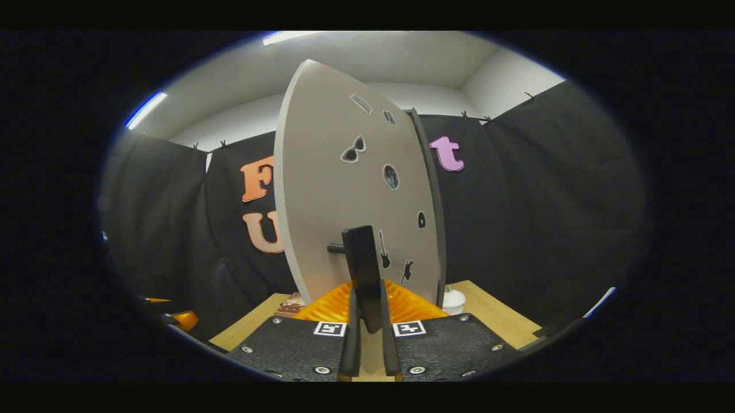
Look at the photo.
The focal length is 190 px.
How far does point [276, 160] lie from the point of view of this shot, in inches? It's roughly 3.2 in from the lens.
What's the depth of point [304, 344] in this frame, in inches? Close to 1.5 in.
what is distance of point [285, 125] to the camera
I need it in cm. 8.1 cm.
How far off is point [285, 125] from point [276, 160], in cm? Approximately 2.3 cm.
